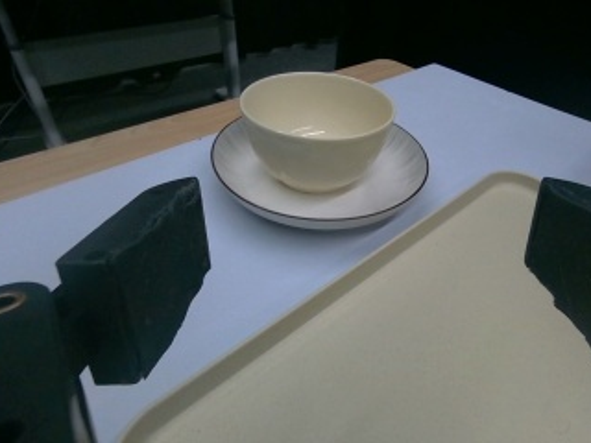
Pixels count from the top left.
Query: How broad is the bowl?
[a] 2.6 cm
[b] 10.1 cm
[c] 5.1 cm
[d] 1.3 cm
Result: b
